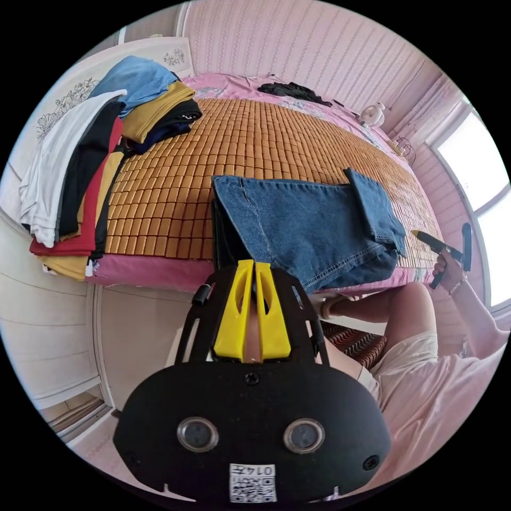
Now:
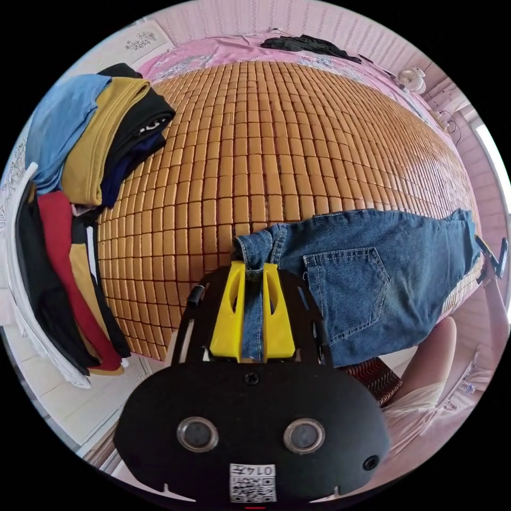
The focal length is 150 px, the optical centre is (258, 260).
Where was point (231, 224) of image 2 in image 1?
[223, 165]
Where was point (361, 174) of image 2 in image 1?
[304, 159]
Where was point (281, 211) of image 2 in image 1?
[253, 164]
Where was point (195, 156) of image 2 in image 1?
[208, 139]
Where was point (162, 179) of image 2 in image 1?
[185, 145]
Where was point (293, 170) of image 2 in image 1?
[262, 151]
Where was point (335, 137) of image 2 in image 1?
[289, 142]
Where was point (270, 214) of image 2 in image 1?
[246, 164]
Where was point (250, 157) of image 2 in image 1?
[239, 143]
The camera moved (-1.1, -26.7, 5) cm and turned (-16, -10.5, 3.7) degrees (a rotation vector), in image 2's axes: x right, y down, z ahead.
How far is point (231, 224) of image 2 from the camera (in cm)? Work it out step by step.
Same point in image 1: (223, 165)
Lens distortion: too large to triangulate
Estimated depth ≈ 21.3 cm
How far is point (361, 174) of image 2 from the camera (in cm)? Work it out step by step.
Same point in image 1: (304, 159)
Lens distortion: too large to triangulate
Estimated depth ≈ 21.7 cm
